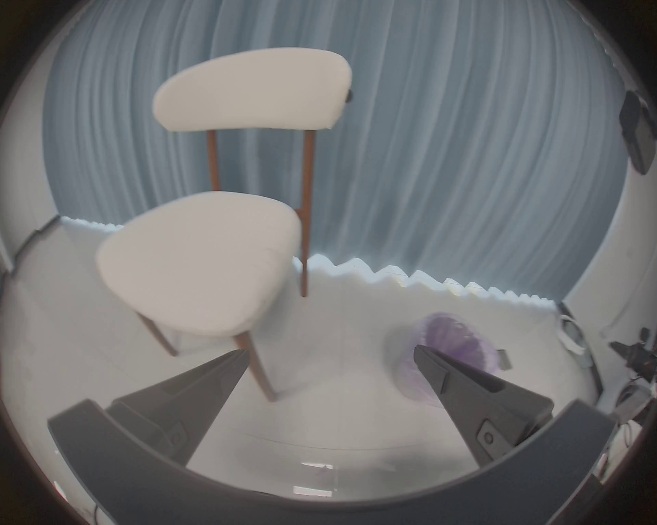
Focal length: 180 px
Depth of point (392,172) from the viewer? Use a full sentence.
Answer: Along the camera's viewing axis, point (392,172) is 24.5in out.
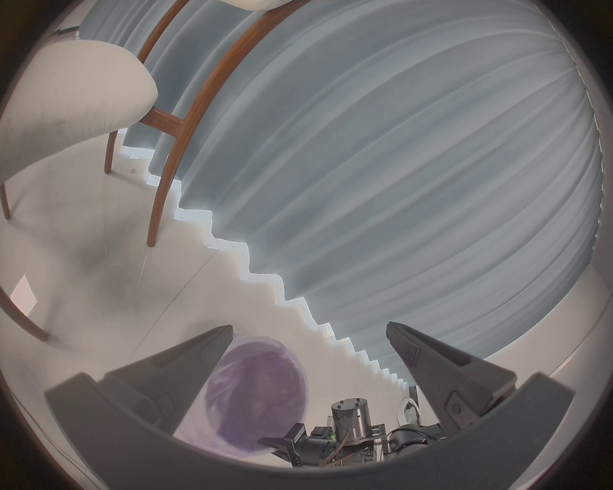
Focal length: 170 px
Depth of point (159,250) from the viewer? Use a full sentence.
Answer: Along the camera's viewing axis, point (159,250) is 15.9in out.
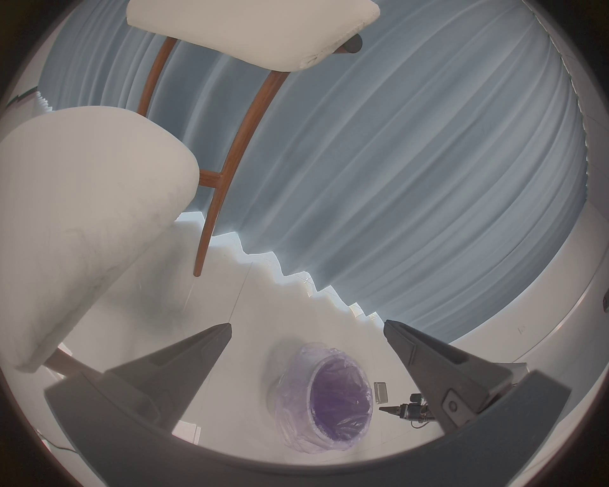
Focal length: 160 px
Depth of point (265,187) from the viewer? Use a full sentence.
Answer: Along the camera's viewing axis, point (265,187) is 22.1in out.
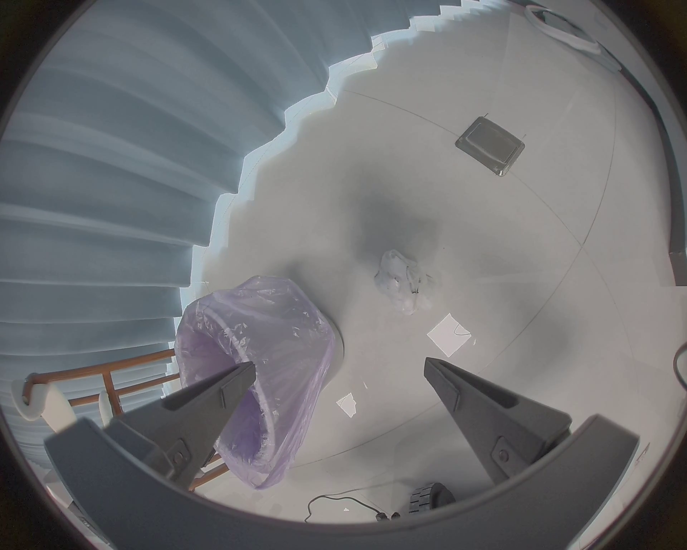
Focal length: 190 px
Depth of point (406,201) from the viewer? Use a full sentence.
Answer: Along the camera's viewing axis, point (406,201) is 13.2in out.
